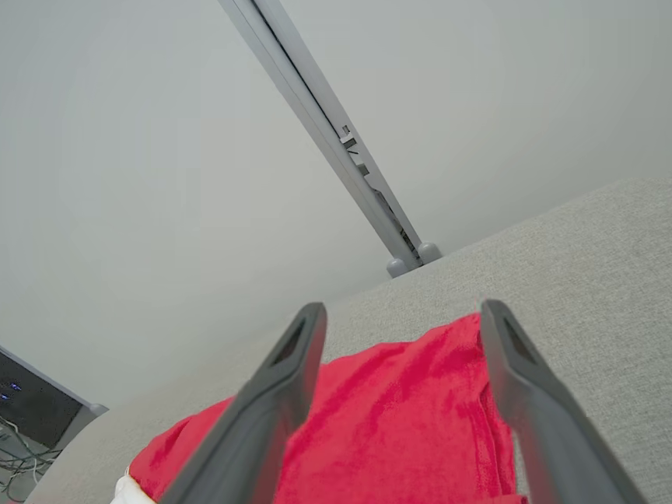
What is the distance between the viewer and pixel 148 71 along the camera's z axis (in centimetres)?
66.1

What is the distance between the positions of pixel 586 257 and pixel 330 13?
0.50m

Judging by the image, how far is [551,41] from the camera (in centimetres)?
53.5

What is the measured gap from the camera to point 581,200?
15.65 inches

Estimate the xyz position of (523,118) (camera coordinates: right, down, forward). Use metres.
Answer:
(0.303, -0.219, 0.597)

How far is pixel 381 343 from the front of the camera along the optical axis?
34.8cm

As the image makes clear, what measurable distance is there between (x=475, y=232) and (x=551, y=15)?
36.1cm

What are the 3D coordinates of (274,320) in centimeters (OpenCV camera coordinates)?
(-13.6, 15.4, 89.4)

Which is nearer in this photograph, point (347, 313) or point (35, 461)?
point (347, 313)

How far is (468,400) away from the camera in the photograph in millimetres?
253

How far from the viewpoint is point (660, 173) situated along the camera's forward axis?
35.1 cm

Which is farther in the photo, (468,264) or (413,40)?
(413,40)

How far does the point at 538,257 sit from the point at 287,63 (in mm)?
485

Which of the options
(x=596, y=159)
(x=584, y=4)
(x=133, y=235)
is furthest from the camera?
(x=133, y=235)

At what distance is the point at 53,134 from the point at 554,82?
2.735ft

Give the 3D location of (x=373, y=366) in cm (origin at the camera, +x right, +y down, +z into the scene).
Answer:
(3.3, 10.2, 33.4)

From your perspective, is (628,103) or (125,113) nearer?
(628,103)

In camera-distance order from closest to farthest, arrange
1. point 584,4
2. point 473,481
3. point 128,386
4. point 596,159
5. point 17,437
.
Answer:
1. point 473,481
2. point 584,4
3. point 596,159
4. point 128,386
5. point 17,437

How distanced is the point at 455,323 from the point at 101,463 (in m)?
0.51

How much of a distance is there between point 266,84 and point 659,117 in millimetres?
632

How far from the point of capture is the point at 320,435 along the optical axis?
31.4 cm

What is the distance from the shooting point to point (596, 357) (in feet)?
0.74

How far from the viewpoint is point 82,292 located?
3.051 ft
